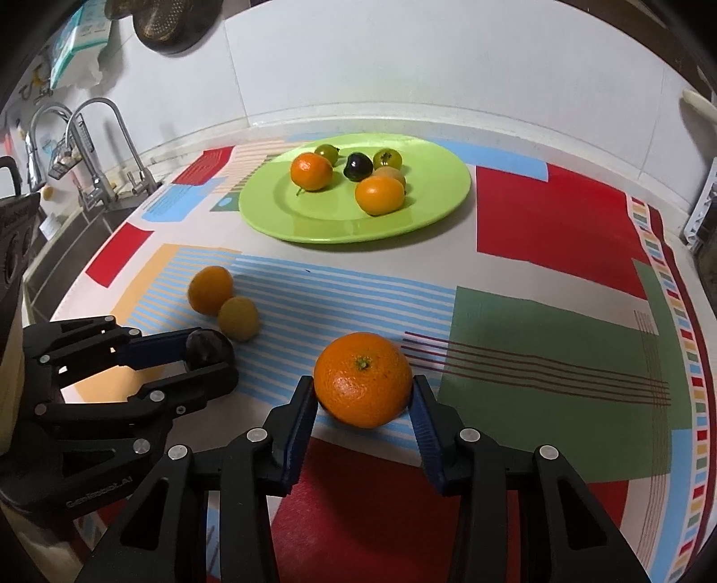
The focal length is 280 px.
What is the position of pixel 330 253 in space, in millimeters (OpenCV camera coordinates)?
(-23, -39, 195)

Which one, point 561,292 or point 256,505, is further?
point 561,292

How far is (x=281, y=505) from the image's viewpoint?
100 millimetres

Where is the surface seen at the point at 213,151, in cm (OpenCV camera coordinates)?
(-25.4, -26.8, 36.5)

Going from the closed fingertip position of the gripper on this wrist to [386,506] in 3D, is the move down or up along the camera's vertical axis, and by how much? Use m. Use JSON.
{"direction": "down", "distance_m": 0.050}

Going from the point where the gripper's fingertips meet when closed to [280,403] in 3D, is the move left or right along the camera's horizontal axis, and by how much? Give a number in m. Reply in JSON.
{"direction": "left", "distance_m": 0.043}

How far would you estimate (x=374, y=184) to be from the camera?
19.1 cm

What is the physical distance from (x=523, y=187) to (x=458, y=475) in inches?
10.99

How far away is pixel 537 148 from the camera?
0.237 m

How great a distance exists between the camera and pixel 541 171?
0.785 feet

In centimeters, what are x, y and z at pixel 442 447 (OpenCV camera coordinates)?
(2.3, 4.0, 7.0)

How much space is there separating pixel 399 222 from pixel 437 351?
0.303 feet

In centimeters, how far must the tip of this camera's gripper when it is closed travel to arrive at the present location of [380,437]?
2.7

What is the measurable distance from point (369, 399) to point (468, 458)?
4.1 cm

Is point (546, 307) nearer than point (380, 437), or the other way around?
point (380, 437)

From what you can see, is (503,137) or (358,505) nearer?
(358,505)

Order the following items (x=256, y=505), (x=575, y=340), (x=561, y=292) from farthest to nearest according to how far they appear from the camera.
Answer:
(x=561, y=292)
(x=575, y=340)
(x=256, y=505)

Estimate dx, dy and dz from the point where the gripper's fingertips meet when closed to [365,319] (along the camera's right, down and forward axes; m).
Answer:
(0.001, -0.030, 0.030)

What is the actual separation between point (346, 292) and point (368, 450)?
95 millimetres

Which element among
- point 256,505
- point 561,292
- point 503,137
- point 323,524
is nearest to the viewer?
point 256,505

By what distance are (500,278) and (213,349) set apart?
0.179m

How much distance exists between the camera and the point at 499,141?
25.2 centimetres

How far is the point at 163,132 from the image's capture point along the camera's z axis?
369mm

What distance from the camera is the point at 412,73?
23.1cm

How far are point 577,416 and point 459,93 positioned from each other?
33.4cm

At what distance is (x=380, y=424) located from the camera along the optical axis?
0.101 metres

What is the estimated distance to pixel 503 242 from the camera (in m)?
0.188
